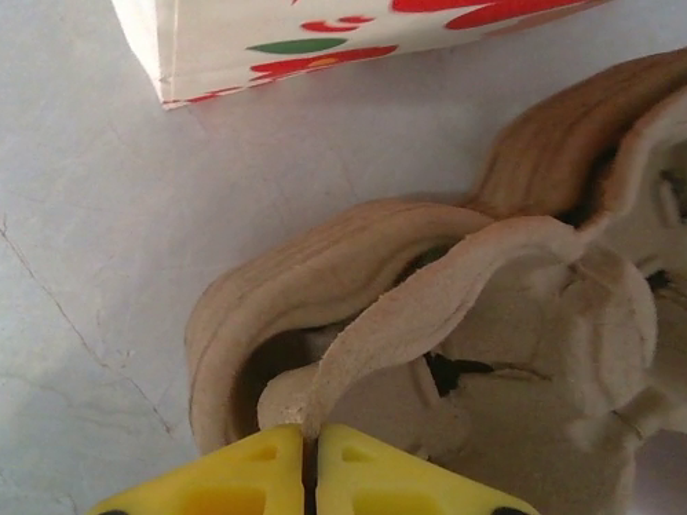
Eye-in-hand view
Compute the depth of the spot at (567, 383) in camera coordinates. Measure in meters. I'd estimate 0.14 m.
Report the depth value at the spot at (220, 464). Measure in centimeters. Looks like 7 cm.
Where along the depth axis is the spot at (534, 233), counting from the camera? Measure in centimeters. The camera is 12 cm from the spot at (534, 233).
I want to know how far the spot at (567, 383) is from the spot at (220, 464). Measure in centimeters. Somewhere around 10 cm.
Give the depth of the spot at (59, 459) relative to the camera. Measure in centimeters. Depth: 20 cm.
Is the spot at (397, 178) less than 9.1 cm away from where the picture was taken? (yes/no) no
